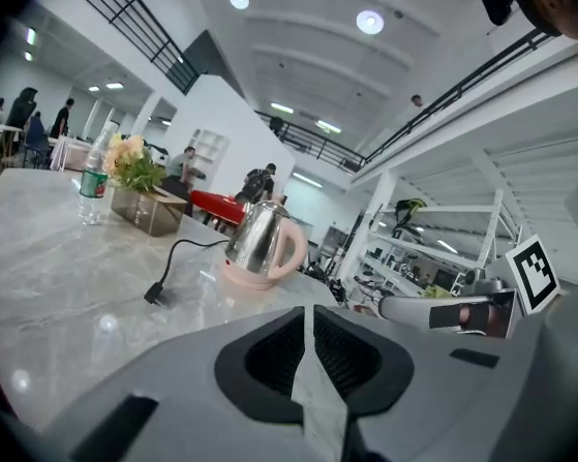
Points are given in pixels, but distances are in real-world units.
est. distance the spot at [364, 299] to the spot at [296, 128] - 5.58 m
est. distance the spot at [409, 145] to the spot at [357, 337] - 2.87 m
est. distance the spot at [375, 151] to the spot at [337, 272] - 3.69 m
the spot at [409, 145] distance from lens - 1.81 m
distance from camera to the spot at [178, 235] - 0.43 m
